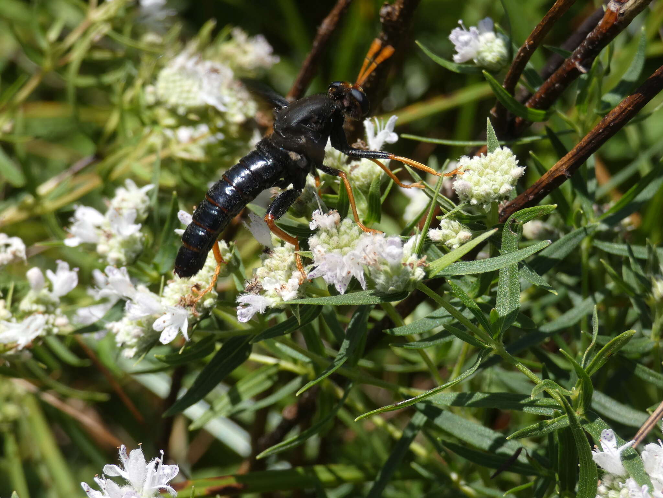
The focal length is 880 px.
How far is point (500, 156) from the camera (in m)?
0.098
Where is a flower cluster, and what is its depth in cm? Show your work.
Pixel: (360, 254)
Edge pixels: (309, 239), (422, 275)
Size in pixels = sqrt((422 - 309)^2 + (275 - 239)^2) = 119 px
True size: about 1.3 cm
Depth = focal length * true size / size in pixels = 880 * 1.3 / 119 = 9.6 cm
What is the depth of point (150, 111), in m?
0.148
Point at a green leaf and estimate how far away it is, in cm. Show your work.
Pixel: (429, 392)
Edge pixels: (356, 421), (490, 352)
Size in pixels = sqrt((490 - 356)^2 + (421 - 352)^2) = 151 px
True size: about 1.6 cm
Depth = focal length * true size / size in pixels = 880 * 1.6 / 151 = 9.3 cm
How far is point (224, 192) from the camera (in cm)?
11.3
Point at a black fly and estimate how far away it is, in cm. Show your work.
Pixel: (286, 164)
Edge pixels: (175, 266), (392, 53)
Size in pixels = sqrt((392 - 175)^2 + (266 - 53)^2) = 304 px
True size: about 4.0 cm
Depth = focal length * true size / size in pixels = 880 * 4.0 / 304 = 11.6 cm
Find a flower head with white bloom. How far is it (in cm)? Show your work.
Pixel: (113, 225)
Edge pixels: (69, 246), (153, 187)
Size in pixels = sqrt((153 - 69)^2 + (246 - 187)^2) = 103 px
True size: about 1.4 cm
Depth = focal length * true size / size in pixels = 880 * 1.4 / 103 = 12.0 cm
